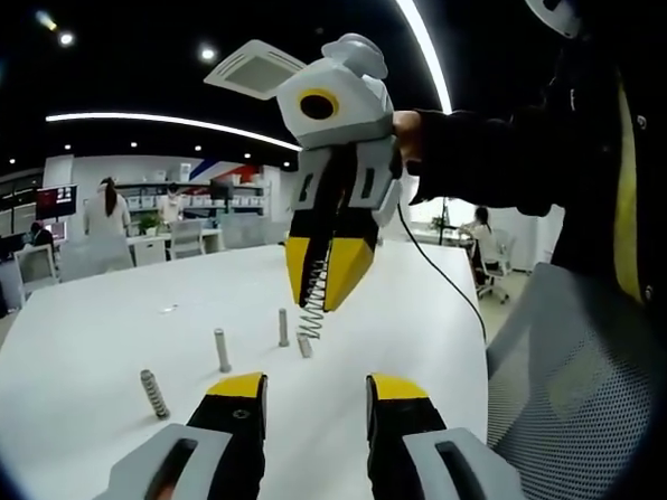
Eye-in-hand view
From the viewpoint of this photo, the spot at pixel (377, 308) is 19.6 inches away.
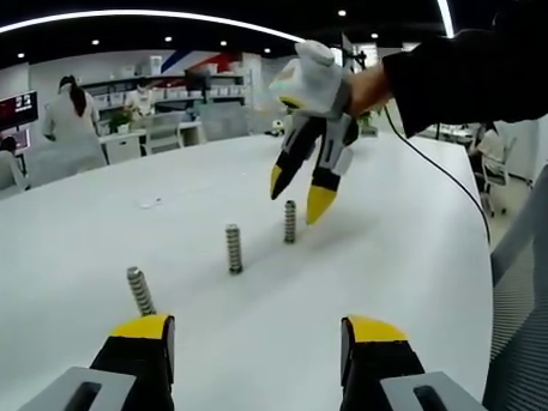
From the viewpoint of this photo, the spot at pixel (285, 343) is 7.4 inches away.
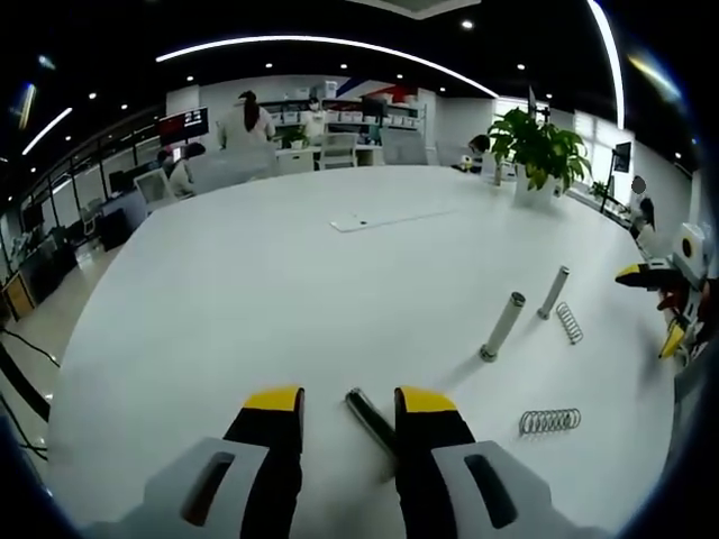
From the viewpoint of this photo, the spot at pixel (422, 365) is 6.3 inches away.
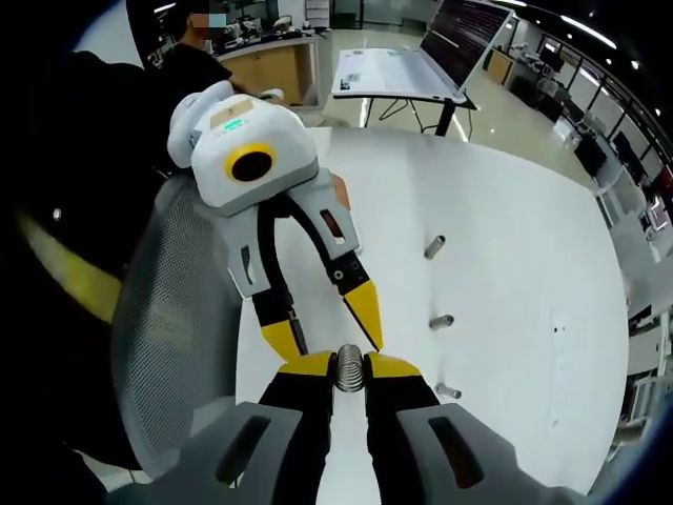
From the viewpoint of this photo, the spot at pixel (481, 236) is 14.2 inches away.
